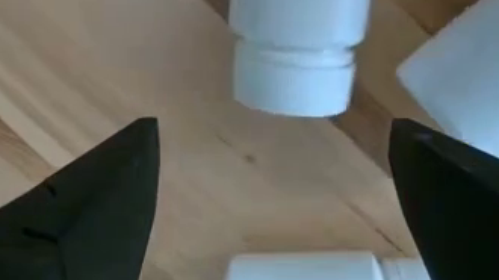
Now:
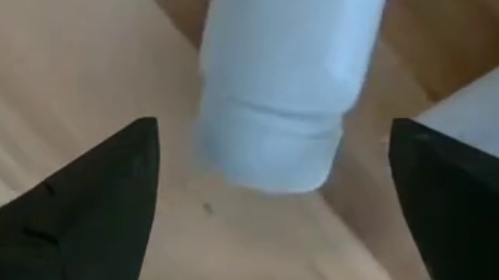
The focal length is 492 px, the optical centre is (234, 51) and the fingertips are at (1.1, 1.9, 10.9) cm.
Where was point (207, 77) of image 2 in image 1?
[238, 35]
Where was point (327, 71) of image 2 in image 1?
[335, 14]
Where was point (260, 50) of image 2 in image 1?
[280, 2]
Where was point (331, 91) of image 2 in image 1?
[341, 29]
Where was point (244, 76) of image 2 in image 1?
[268, 27]
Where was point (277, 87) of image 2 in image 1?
[296, 30]
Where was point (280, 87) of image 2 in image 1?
[298, 30]
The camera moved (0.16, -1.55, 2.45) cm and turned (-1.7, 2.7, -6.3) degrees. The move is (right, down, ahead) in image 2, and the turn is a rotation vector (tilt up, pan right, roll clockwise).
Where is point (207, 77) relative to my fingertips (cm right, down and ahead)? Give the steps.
Same point in image 1: (238, 35)
Lens distortion: small
With the camera's turn undone = (238, 35) rotated by (1.7, -2.7, 6.3) degrees = (217, 20)
Shift in y = 20 − 77 = -57 px
Pixels from centre = 20 − 51 = -31 px
Depth = (focal length × move down − pixels from centre × move ahead) ÷ shift = (492 × (-1.55) − (-31) × 2.45) ÷ (-57) = (-762.6 − (-75.95)) ÷ (-57) = -686.65 ÷ (-57) = 12.0 cm
Right of the camera = (x − centre x) × depth ÷ focal length = (207 − 234) × 12.0 ÷ 492 = -0.7 cm
Down from the camera = (y − centre y) × depth ÷ focal length = (77 − 51) × 12.0 ÷ 492 = 0.6 cm
Offset = (right, down, depth) − fingertips = (-0.7, 0.6, 12.0) − (1.1, 1.9, 10.9) = (-1.8, -1.3, 1.1) cm
Between the fingers? no
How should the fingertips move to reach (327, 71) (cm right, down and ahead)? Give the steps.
Same point in image 1: (335, 14)
Lens distortion: small
With the camera's turn undone = (335, 14) rotated by (1.7, -2.7, 6.3) degrees = (316, 10)
Shift in y = 10 − 71 = -61 px
Pixels from centre = 10 − 51 = -41 px
Depth = (focal length × move down − pixels from centre × move ahead) ÷ shift = (492 × (-1.55) − (-41) × 2.45) ÷ (-61) = (-762.6 − (-100.45)) ÷ (-61) = -662.15 ÷ (-61) = 10.9 cm
Right of the camera = (x − centre x) × depth ÷ focal length = (327 − 234) × 10.9 ÷ 492 = 2.1 cm
Down from the camera = (y − centre y) × depth ÷ focal length = (71 − 51) × 10.9 ÷ 492 = 0.4 cm
Offset = (right, down, depth) − fingertips = (2.1, 0.4, 10.9) − (1.1, 1.9, 10.9) = (1.0, -1.5, 0.0) cm
Between the fingers? maybe
